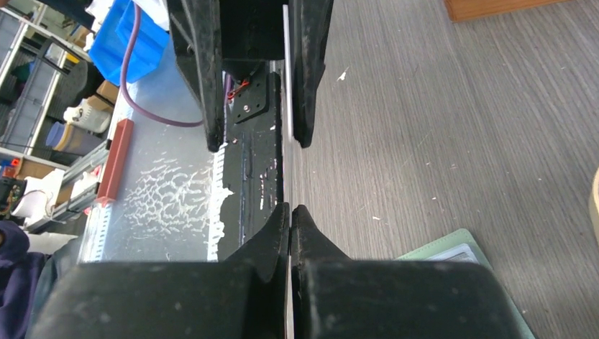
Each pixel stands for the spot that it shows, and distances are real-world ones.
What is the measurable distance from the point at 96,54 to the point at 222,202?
1.936 ft

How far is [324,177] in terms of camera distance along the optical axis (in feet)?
1.19

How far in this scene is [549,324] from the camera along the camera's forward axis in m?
0.21

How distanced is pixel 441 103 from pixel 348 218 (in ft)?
0.48

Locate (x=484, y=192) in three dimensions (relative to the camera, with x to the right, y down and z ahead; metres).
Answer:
(0.154, 0.019, 0.258)

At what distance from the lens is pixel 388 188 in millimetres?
310

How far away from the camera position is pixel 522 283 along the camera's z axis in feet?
0.73

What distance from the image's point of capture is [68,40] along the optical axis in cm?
332.1

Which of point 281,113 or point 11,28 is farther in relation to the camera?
point 11,28

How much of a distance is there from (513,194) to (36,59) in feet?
15.05

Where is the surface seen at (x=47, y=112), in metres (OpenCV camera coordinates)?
(-2.814, -0.640, 3.415)

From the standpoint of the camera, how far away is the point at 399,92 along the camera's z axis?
1.117 feet

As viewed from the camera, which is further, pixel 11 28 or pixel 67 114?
pixel 11 28

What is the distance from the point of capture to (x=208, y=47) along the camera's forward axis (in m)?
0.11

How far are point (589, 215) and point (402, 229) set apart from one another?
0.13 meters

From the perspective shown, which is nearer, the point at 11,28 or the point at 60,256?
the point at 60,256

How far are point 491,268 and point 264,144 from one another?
304 millimetres

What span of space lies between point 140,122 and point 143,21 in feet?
0.76

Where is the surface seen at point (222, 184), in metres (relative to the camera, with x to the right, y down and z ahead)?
(-0.115, 0.023, 0.465)

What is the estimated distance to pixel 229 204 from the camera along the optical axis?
0.44m

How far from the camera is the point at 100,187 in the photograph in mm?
678

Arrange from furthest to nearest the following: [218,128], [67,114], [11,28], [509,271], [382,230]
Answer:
[11,28] → [67,114] → [382,230] → [509,271] → [218,128]

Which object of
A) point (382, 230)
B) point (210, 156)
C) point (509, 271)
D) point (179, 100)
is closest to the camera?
point (509, 271)
